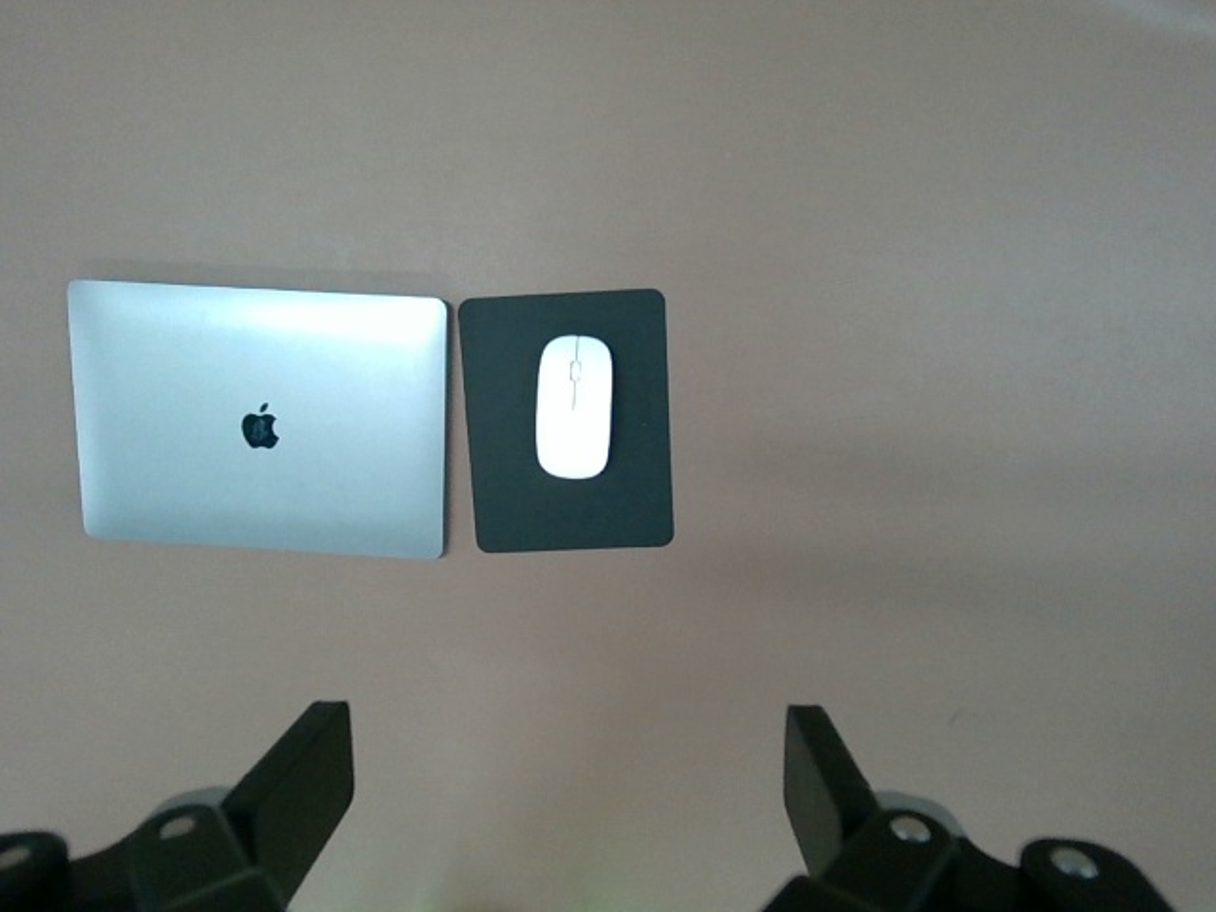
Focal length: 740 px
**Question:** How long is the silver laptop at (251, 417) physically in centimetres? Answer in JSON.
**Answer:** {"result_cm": 30.4}

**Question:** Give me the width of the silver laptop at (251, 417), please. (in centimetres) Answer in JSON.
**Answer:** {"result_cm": 20.9}

